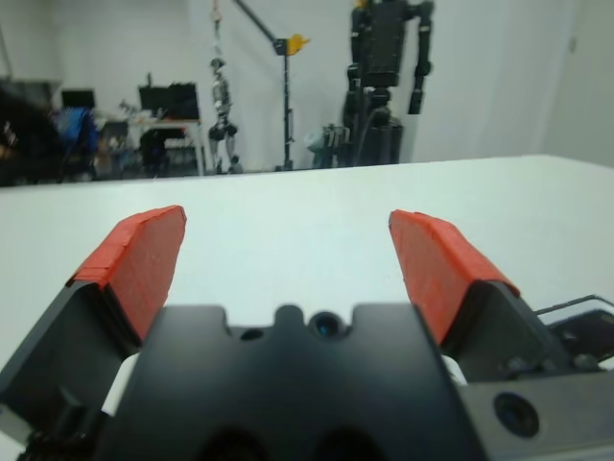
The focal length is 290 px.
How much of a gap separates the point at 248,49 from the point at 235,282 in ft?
10.061

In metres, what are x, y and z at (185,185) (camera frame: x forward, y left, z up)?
(0.540, 0.195, 0.106)

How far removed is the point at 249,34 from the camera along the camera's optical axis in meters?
2.634

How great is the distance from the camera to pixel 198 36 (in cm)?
257.4

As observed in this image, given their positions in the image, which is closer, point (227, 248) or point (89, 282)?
point (89, 282)

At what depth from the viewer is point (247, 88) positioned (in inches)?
111.23

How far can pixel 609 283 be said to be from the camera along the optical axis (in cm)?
23.4

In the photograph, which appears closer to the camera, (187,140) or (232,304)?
(232,304)

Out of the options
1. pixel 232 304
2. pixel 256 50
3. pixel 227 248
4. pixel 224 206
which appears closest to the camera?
pixel 232 304

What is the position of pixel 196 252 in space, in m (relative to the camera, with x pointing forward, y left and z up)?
(0.304, 0.099, -0.010)

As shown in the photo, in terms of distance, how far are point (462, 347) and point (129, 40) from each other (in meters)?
4.206

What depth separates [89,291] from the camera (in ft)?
0.236

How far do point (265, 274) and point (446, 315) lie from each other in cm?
18.7

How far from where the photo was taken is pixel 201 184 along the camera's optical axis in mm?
537

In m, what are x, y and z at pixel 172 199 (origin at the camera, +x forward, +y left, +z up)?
(0.466, 0.190, 0.070)

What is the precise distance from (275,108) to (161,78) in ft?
4.850

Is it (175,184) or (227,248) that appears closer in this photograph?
(227,248)

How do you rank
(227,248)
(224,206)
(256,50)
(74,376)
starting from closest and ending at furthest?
(74,376) → (227,248) → (224,206) → (256,50)

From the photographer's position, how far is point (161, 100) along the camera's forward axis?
3.029 meters

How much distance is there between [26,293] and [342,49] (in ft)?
10.582

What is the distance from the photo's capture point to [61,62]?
3.198 metres

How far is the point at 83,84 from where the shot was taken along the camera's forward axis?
3.294m

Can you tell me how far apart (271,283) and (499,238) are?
26.3cm
